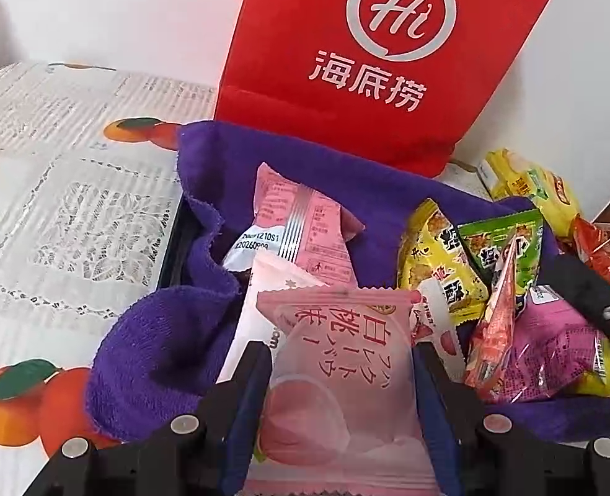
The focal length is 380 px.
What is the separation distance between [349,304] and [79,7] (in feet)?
1.383

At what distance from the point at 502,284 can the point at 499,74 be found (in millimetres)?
189

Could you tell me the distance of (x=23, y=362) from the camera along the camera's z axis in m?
0.140

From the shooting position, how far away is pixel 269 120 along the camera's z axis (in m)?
0.306

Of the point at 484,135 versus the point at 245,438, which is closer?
the point at 245,438

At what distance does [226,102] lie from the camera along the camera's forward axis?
0.295m

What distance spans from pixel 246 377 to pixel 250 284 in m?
0.083

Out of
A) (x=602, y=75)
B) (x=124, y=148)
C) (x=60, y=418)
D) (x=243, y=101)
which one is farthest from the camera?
(x=602, y=75)

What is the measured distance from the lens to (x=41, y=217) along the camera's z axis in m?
0.199

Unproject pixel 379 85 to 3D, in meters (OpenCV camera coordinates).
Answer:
(0.058, -0.132, 0.284)

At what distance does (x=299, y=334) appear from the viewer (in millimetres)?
114

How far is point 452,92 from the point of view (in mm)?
287

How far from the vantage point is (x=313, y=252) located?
19.4 cm

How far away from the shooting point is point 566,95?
0.397m

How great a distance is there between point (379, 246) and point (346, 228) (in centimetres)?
5.8

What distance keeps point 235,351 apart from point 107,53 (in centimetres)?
37.5

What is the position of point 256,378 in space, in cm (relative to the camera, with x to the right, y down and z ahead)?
(-1.3, 3.5, 9.7)

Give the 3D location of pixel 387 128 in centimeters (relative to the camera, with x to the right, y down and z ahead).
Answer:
(7.0, -10.4, 31.3)

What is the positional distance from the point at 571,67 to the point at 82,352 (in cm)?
57.4

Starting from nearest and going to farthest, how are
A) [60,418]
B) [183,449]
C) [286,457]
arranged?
[183,449], [286,457], [60,418]

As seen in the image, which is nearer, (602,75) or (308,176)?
(308,176)

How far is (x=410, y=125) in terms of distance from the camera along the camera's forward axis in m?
0.311

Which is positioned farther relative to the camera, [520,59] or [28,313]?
[520,59]
